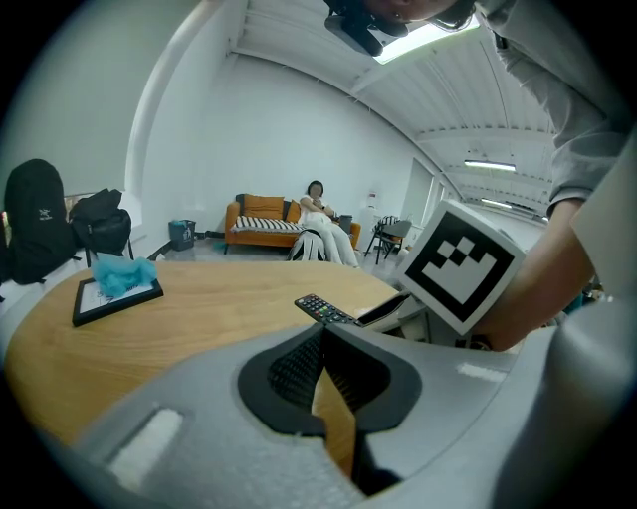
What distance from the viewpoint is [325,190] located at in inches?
93.53

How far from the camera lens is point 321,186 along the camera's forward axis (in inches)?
84.94

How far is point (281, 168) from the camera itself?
196.8 cm

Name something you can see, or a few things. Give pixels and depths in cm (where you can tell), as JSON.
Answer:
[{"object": "sofa", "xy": [264, 215], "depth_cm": 187.7}, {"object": "blue cloth", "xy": [123, 274]}]

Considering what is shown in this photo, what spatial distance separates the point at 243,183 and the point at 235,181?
0.365ft

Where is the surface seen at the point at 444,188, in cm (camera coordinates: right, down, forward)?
(430.5, -220.6, 407.7)

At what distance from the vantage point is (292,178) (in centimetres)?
208.6

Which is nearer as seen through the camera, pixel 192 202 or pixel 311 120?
pixel 192 202

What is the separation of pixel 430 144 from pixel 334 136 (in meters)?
2.72

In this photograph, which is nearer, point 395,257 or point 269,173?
point 269,173

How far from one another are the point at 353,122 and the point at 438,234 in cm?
309.9

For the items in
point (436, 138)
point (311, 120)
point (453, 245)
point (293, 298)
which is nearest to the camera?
point (453, 245)

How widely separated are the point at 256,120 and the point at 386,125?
2.51m

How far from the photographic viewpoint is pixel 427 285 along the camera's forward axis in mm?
86

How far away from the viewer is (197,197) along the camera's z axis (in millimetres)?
1618

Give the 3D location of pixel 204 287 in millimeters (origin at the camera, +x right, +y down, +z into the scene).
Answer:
(-262, 82, 292)

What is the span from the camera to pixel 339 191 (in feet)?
8.15

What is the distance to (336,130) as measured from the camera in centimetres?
207.3
